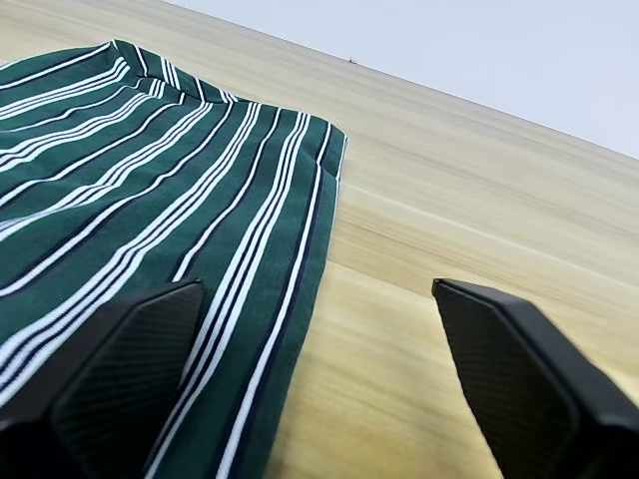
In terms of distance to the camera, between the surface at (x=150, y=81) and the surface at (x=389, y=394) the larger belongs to the surface at (x=150, y=81).
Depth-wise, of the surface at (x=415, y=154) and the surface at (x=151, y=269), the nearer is the surface at (x=151, y=269).
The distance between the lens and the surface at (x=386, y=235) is 7 inches.
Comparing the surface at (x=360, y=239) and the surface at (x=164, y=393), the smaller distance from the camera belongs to the surface at (x=164, y=393).
